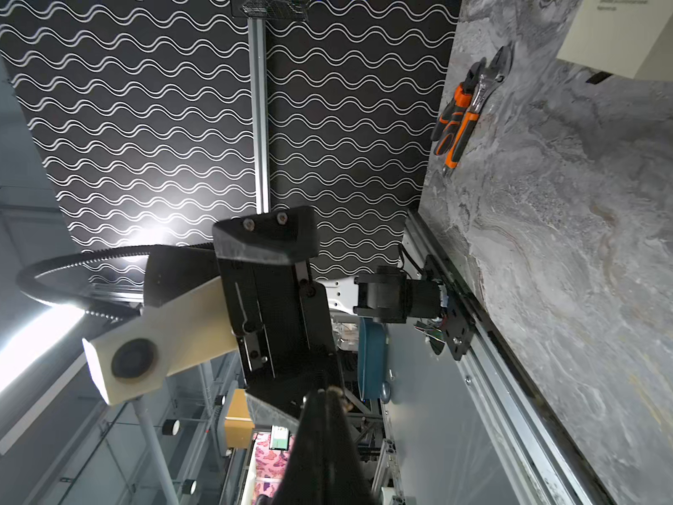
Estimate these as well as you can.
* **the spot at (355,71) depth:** 615 millimeters
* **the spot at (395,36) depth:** 589 millimeters
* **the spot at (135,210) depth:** 744 millimeters
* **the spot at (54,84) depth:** 618 millimeters
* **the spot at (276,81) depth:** 618 millimeters
